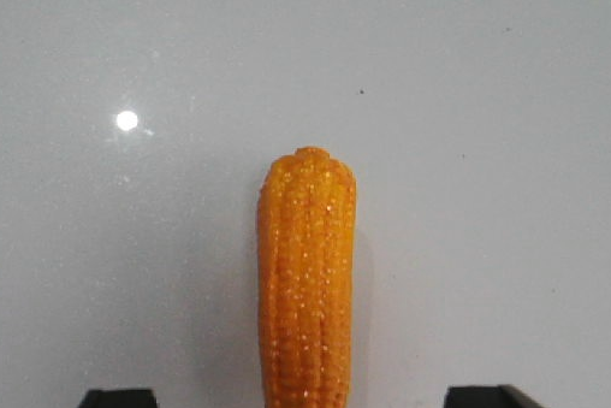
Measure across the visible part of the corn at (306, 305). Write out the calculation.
Actual size ≈ 4.0 cm
Edges: (259, 304), (350, 307)
Size in pixels = √((350 - 259)² + (307 - 304)²) = 91 px
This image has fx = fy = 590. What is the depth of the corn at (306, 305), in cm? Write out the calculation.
Distance = focal length · actual size / size in pixels = 590 · 4.0 / 91 = 25.9 cm
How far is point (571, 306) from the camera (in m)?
0.294
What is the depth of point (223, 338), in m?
0.284
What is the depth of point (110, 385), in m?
0.277
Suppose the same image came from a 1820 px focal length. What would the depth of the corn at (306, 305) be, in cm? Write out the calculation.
Distance = focal length · actual size / size in pixels = 1820 · 4.0 / 91 = 80.0 cm
